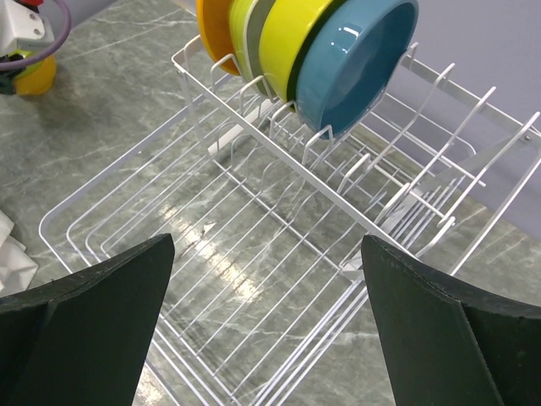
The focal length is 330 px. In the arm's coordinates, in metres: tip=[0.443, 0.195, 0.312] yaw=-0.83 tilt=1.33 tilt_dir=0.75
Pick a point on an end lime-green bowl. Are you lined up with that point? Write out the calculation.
End lime-green bowl: at (293, 23)
Going straight down, the gripper lands at: (279, 320)
Gap right in the image ~ 0.014 m
Gap up in the image ~ 0.158 m
Image right, in the arm's axes = (cos(yaw), sin(yaw)) = (cos(-0.83), sin(-0.83)) = (0.675, -0.738)
Image up, in the arm's axes = (-sin(yaw), cos(yaw)) = (0.738, 0.675)
Move = gap right * image right + gap up * image up = 0.014 * (0.675, -0.738) + 0.158 * (0.738, 0.675) = (0.126, 0.096) m
Target = tip + move = (0.443, 0.195) + (0.126, 0.096) = (0.569, 0.291) m
Length of the move = sqrt(0.126**2 + 0.096**2) = 0.158 m
Lined up (within 0.02 m)? 0.158 >= 0.02, so no
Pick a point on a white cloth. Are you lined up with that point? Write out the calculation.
White cloth: at (18, 268)
Going straight down, the gripper lands at: (279, 320)
Gap right in the image ~ -0.348 m
Gap up in the image ~ 0.059 m
Image right, in the arm's axes = (cos(yaw), sin(yaw)) = (cos(-0.83), sin(-0.83)) = (0.675, -0.738)
Image up, in the arm's axes = (-sin(yaw), cos(yaw)) = (0.738, 0.675)
Move = gap right * image right + gap up * image up = -0.348 * (0.675, -0.738) + 0.059 * (0.738, 0.675) = (-0.191, 0.297) m
Target = tip + move = (0.443, 0.195) + (-0.191, 0.297) = (0.252, 0.492) m
Length of the move = sqrt((-0.191)**2 + 0.297**2) = 0.353 m
Lined up (within 0.02 m)? 0.353 >= 0.02, so no
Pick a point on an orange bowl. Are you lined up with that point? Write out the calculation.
Orange bowl: at (215, 19)
Going straight down, the gripper lands at: (279, 320)
Gap right in the image ~ -0.047 m
Gap up in the image ~ 0.198 m
Image right, in the arm's axes = (cos(yaw), sin(yaw)) = (cos(-0.83), sin(-0.83)) = (0.675, -0.738)
Image up, in the arm's axes = (-sin(yaw), cos(yaw)) = (0.738, 0.675)
Move = gap right * image right + gap up * image up = -0.047 * (0.675, -0.738) + 0.198 * (0.738, 0.675) = (0.114, 0.168) m
Target = tip + move = (0.443, 0.195) + (0.114, 0.168) = (0.557, 0.363) m
Length of the move = sqrt(0.114**2 + 0.168**2) = 0.203 m
Lined up (within 0.02 m)? 0.203 >= 0.02, so no
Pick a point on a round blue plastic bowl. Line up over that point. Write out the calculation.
Round blue plastic bowl: at (331, 63)
Going straight down, the gripper lands at: (279, 320)
Gap right in the image ~ 0.039 m
Gap up in the image ~ 0.126 m
Image right, in the arm's axes = (cos(yaw), sin(yaw)) = (cos(-0.83), sin(-0.83)) = (0.675, -0.738)
Image up, in the arm's axes = (-sin(yaw), cos(yaw)) = (0.738, 0.675)
Move = gap right * image right + gap up * image up = 0.039 * (0.675, -0.738) + 0.126 * (0.738, 0.675) = (0.119, 0.056) m
Target = tip + move = (0.443, 0.195) + (0.119, 0.056) = (0.562, 0.251) m
Length of the move = sqrt(0.119**2 + 0.056**2) = 0.132 m
Lined up before the move (within 0.02 m)? 0.132 >= 0.02, so no
